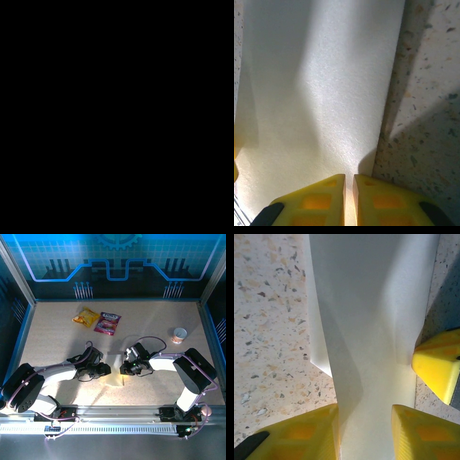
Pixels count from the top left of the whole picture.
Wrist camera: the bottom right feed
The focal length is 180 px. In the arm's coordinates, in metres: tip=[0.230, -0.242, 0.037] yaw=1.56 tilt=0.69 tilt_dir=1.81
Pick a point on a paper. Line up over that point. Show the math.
Paper: at (373, 304)
Where the gripper would land: (339, 391)
Error right in the picture ~ 0.026 m
Error up in the picture ~ 0.050 m
Picture right, in the arm's axes = (cos(yaw), sin(yaw)) = (cos(1.56), sin(1.56)) = (0.011, 1.000)
Picture up, in the arm's axes = (-sin(yaw), cos(yaw)) = (-1.000, 0.011)
Move = error right * picture right + error up * picture up = 0.026 * (0.011, 1.000) + 0.050 * (-1.000, 0.011) = (-0.050, 0.027) m
Target = tip + move = (0.230, -0.242) + (-0.050, 0.027) = (0.180, -0.215) m
Length of the move = sqrt((-0.050)**2 + 0.027**2) = 0.057 m
Lined up before moving (within 0.02 m)? 0.057 >= 0.02, so no
